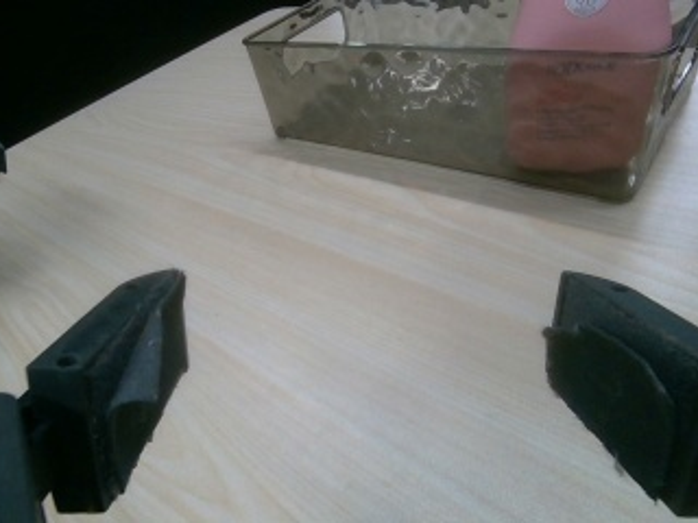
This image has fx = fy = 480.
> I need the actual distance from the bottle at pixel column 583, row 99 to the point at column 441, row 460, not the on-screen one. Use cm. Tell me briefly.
17.2 cm
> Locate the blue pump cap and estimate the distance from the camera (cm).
I can't see the blue pump cap here.
